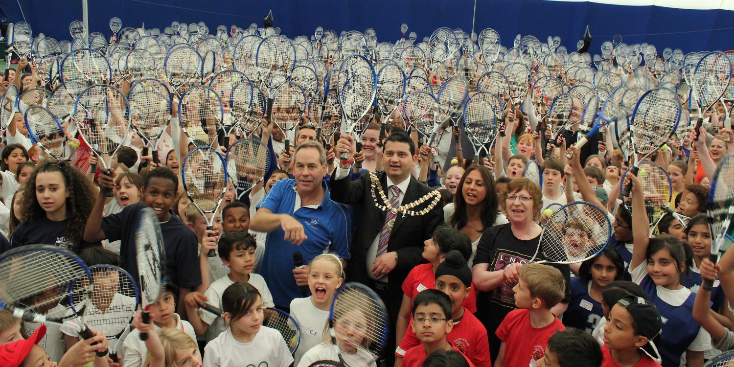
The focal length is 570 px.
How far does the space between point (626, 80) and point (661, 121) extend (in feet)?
33.0

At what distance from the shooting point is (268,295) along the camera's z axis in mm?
4211

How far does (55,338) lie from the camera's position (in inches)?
140

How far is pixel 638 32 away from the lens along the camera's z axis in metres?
24.0

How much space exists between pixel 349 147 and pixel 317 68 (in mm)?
7557

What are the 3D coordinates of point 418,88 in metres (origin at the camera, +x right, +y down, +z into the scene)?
(0.83, -1.52, 9.03)

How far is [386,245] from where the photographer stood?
431cm

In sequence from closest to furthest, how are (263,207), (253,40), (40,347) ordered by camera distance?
1. (40,347)
2. (263,207)
3. (253,40)

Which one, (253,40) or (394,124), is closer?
(394,124)

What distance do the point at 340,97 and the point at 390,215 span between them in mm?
1544

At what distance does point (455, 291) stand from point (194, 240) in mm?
1863

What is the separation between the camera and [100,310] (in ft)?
11.0

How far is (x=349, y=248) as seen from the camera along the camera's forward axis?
444 cm

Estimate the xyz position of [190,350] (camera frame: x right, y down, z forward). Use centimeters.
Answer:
(-105, 99, 335)

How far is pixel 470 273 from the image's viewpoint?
3729 mm

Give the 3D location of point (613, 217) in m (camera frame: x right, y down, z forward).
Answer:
(2.17, 0.30, 4.97)

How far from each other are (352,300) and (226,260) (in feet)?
4.88

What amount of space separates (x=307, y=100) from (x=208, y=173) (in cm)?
373

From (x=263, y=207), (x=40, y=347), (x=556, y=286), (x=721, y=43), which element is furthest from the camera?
(x=721, y=43)

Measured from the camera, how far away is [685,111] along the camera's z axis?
7.70 metres

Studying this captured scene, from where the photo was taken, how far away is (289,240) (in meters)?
4.05

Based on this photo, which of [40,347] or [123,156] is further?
[123,156]
